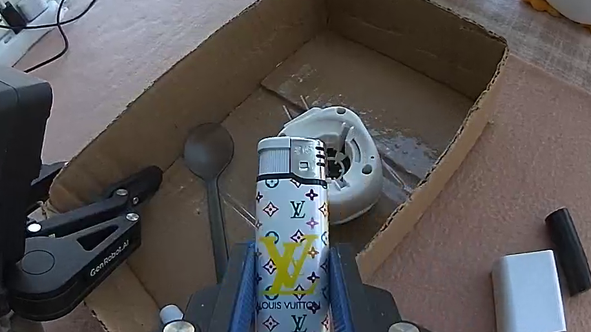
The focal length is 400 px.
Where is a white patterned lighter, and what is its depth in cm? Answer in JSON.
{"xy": [292, 221], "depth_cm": 11.5}
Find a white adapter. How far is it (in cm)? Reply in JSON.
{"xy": [528, 296], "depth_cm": 16.7}
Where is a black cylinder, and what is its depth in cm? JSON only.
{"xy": [570, 250], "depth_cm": 18.0}
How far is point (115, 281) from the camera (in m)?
0.21
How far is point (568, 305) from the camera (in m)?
0.17
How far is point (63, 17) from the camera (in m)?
0.47
